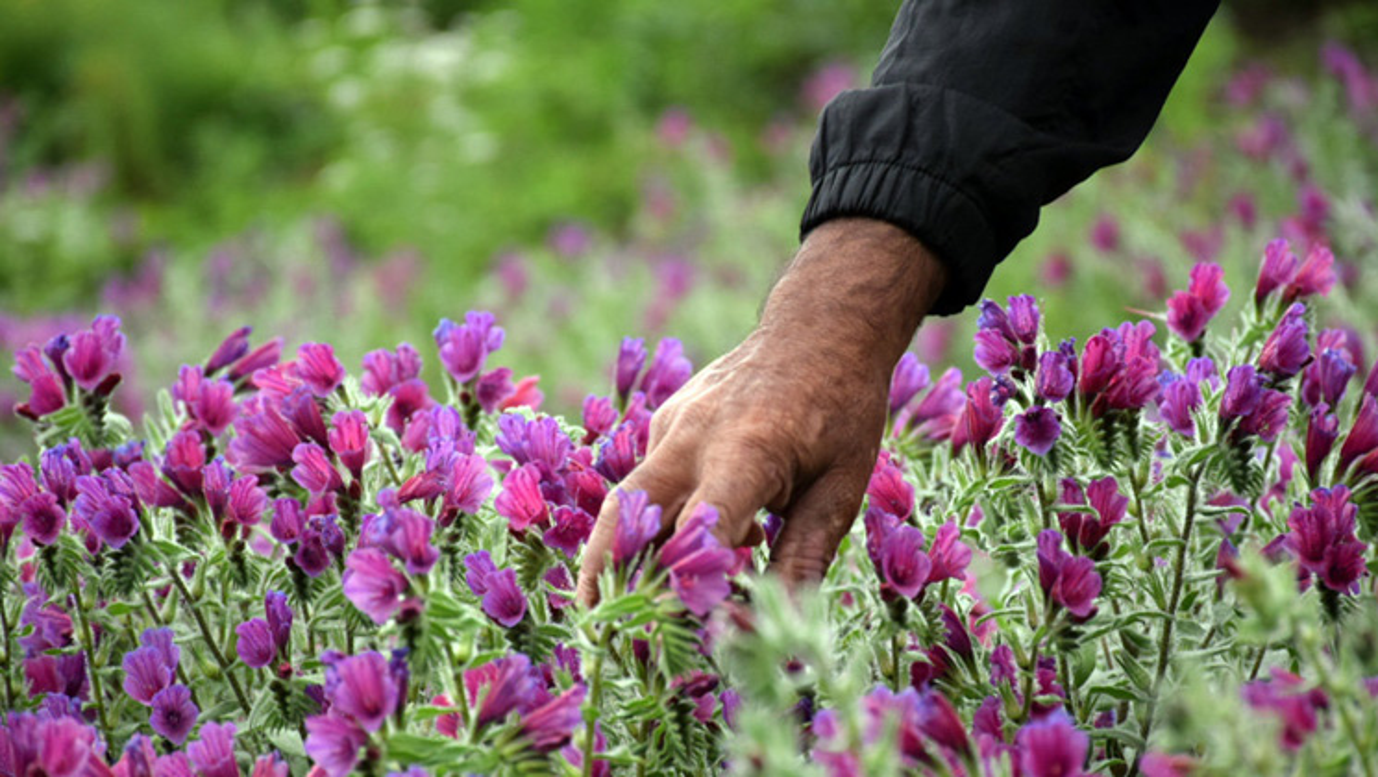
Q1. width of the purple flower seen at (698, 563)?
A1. 3.0 centimetres

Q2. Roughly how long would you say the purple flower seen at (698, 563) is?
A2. 4.4 centimetres

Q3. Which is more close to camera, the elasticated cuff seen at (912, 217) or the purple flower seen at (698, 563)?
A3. the purple flower

